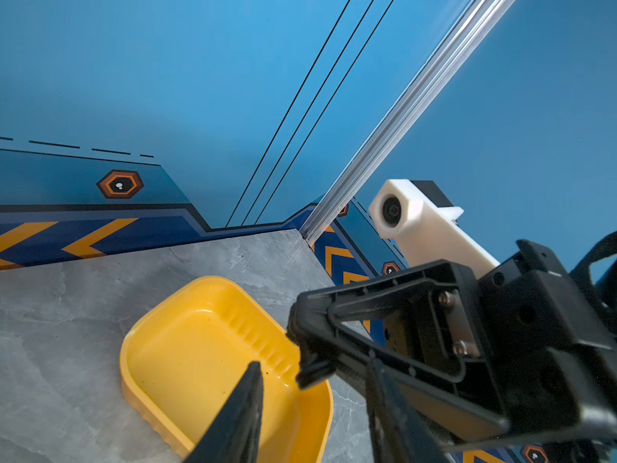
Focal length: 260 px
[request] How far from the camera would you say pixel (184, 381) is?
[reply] About 32.6 centimetres.
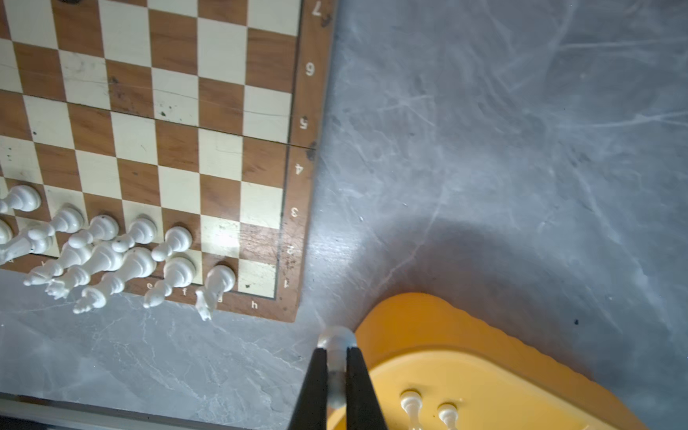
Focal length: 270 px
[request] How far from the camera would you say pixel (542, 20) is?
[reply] About 14.0 centimetres.
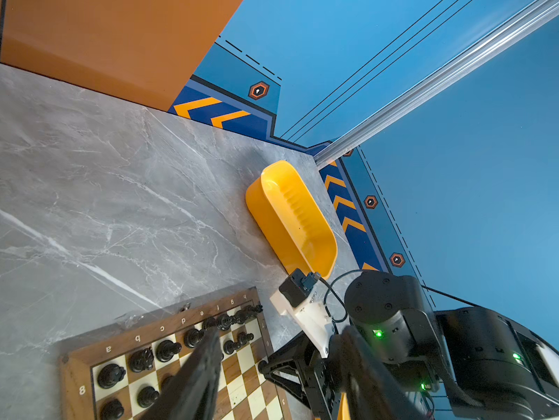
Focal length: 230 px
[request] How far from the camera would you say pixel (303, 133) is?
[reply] About 71.1 centimetres.
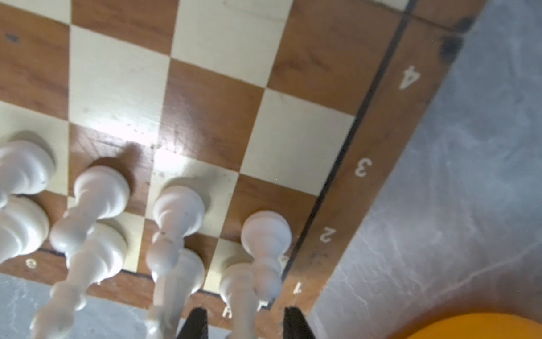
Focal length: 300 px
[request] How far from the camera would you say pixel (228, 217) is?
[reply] About 9.8 centimetres.
